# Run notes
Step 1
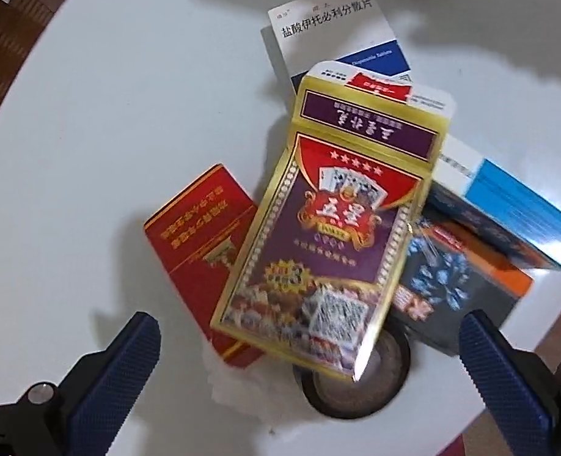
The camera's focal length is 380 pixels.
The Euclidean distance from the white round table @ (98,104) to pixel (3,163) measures 14.0cm.
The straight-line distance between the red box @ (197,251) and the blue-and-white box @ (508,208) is 13.5cm.
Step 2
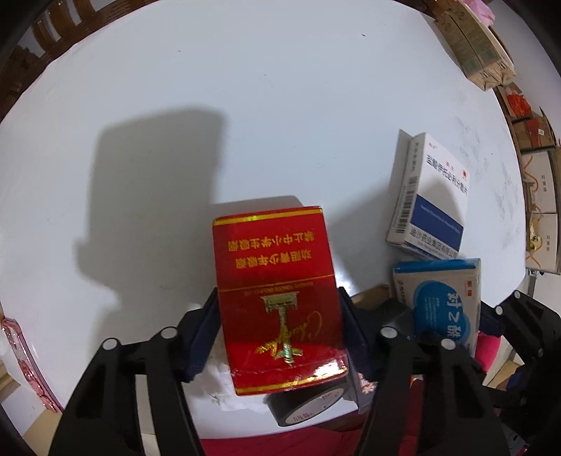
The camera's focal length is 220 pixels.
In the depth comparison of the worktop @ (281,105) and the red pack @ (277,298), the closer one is the red pack.
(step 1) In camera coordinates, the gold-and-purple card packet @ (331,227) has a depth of 13.8cm.
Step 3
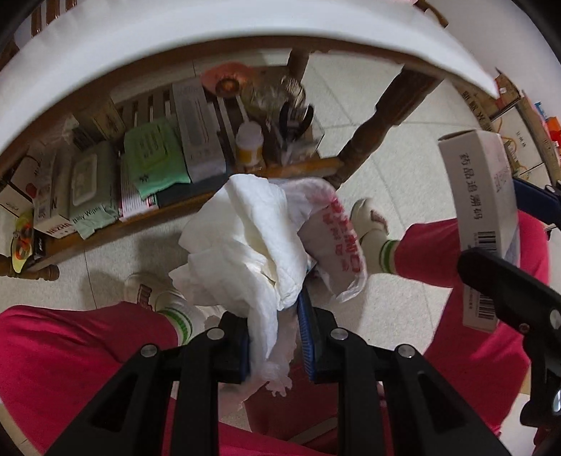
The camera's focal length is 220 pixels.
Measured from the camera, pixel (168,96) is 40.6cm away.
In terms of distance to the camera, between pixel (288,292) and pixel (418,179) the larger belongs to pixel (418,179).
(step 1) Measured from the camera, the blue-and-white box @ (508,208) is 11.3cm away.
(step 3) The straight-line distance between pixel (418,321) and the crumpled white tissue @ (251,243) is 75.1cm.
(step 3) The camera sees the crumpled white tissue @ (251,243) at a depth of 9.4cm.
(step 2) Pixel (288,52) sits 11.6cm from the camera.
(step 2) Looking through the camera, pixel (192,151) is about 11.4cm away.
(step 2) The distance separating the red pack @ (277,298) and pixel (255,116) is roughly 10.5cm.
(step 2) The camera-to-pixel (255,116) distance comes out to 11.7cm.
